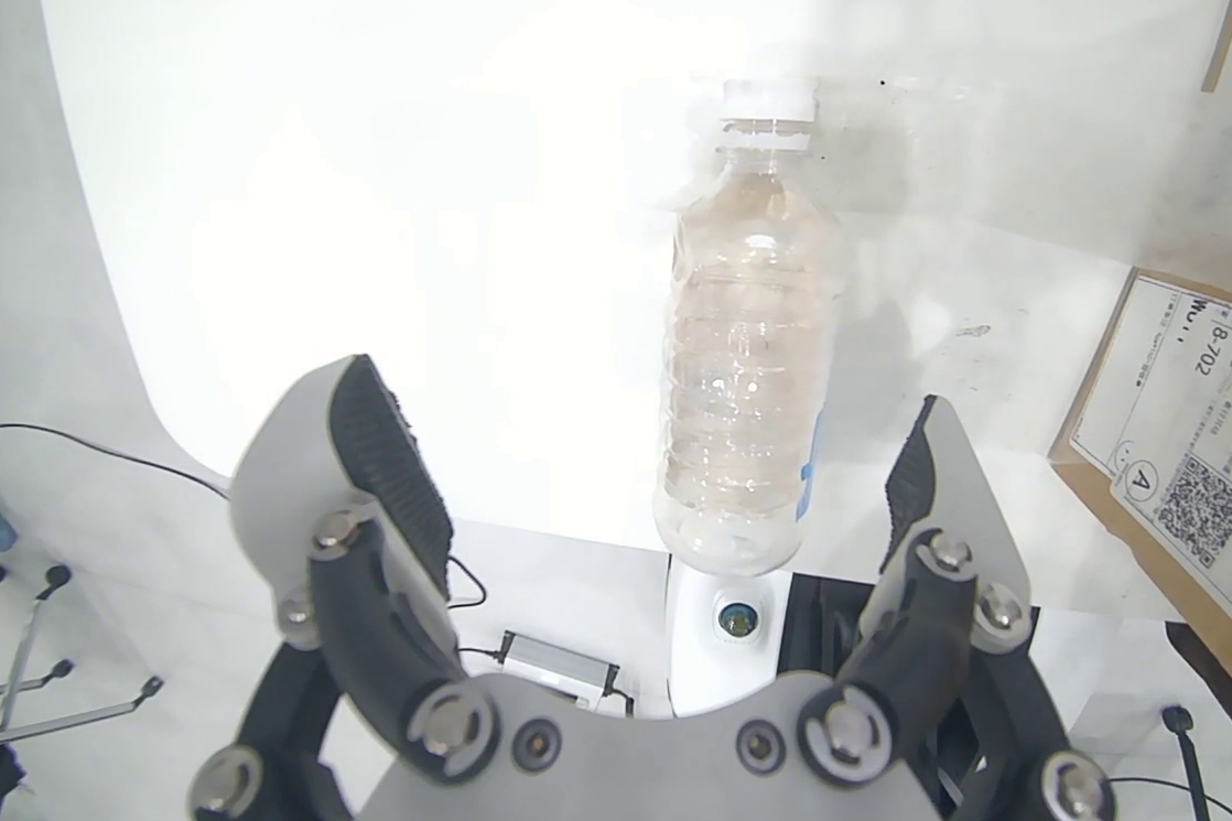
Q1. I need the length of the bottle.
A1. 17.2 centimeters.

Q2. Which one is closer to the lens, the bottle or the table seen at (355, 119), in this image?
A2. The bottle.

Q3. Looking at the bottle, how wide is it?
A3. 6.1 centimeters.

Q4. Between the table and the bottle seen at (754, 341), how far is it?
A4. 19.0 centimeters.

